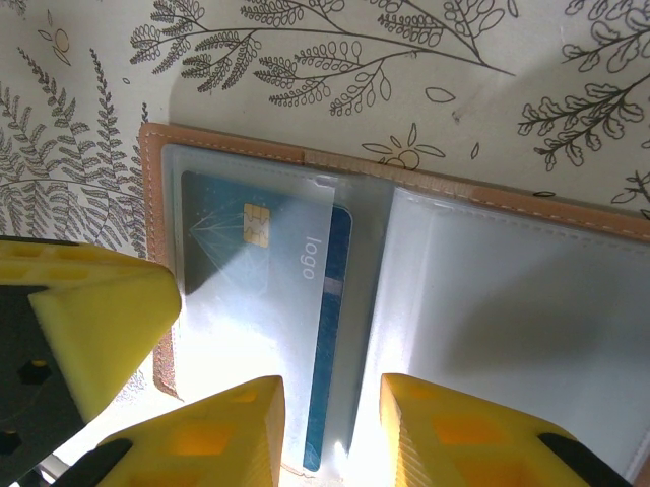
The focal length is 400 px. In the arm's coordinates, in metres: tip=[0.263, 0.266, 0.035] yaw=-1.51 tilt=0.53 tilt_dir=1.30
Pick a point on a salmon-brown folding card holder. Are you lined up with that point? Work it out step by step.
Salmon-brown folding card holder: at (332, 271)
Going straight down, the gripper lands at: (369, 350)
Error right in the picture ≈ -0.010 m
Error up in the picture ≈ 0.024 m
Picture right, in the arm's axes = (cos(yaw), sin(yaw)) = (cos(-1.51), sin(-1.51)) = (0.061, -0.998)
Picture up, in the arm's axes = (-sin(yaw), cos(yaw)) = (0.998, 0.061)
Move = error right · picture right + error up · picture up = -0.010 · (0.061, -0.998) + 0.024 · (0.998, 0.061) = (0.023, 0.011) m
New position = tip + move = (0.263, 0.266) + (0.023, 0.011) = (0.286, 0.277) m
Length of the move = √(0.023² + 0.011²) = 0.025 m
Lined up (within 0.02 m)? 0.025 ≥ 0.02, so no
